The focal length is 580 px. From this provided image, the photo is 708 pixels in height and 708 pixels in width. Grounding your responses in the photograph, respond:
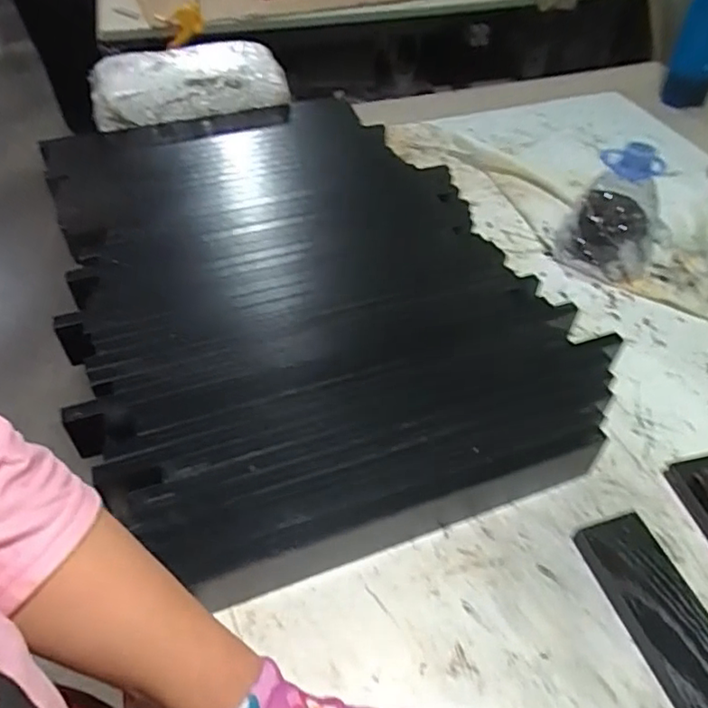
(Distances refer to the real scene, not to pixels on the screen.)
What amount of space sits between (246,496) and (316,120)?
579mm

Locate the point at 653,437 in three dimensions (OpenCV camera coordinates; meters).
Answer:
(0.260, 0.073, 0.503)

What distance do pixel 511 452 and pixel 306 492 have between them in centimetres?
15.3

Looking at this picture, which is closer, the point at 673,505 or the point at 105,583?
the point at 105,583

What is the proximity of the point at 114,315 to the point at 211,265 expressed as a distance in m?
0.12

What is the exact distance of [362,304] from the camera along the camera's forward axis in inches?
20.88

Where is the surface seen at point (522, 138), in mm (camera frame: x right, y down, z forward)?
(253, -324, 870)

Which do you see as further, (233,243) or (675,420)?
(233,243)

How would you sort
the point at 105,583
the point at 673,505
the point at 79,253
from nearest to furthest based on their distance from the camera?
the point at 105,583 < the point at 673,505 < the point at 79,253

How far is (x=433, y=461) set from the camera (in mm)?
421

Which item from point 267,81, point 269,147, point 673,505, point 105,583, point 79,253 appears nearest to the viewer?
point 105,583

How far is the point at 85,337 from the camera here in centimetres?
50.9

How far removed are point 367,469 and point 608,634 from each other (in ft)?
0.64

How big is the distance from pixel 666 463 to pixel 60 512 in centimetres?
44.6

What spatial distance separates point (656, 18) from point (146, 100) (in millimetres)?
976

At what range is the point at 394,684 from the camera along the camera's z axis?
0.37m

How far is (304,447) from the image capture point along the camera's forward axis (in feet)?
1.41

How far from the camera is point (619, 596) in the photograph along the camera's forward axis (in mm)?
395

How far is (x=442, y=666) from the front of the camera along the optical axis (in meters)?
0.38

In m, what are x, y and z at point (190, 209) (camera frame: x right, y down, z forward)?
(-0.194, -0.171, 0.689)

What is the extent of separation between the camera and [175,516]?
0.39m

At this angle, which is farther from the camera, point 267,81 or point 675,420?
point 267,81

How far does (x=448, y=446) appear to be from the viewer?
42.9 centimetres
